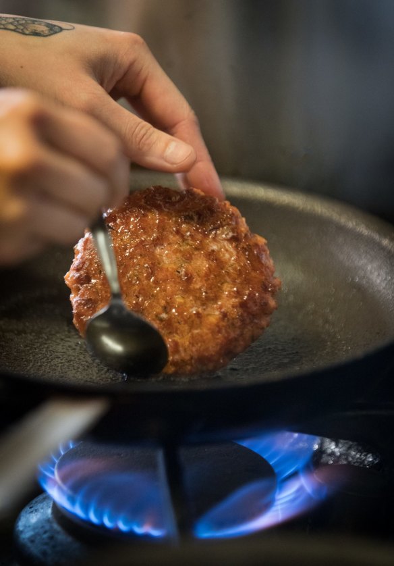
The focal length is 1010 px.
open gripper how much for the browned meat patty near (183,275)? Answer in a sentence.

In reality, the browned meat patty near (183,275) is 10.0 cm wide.

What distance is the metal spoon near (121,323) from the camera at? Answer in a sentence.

Seen from the camera, the metal spoon near (121,323) lies at a depth of 46.8 cm.

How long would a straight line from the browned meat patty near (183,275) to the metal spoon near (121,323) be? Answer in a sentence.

Measured in 3D, the distance from the browned meat patty near (183,275) to the metal spoon near (121,323) is 4.9 cm.

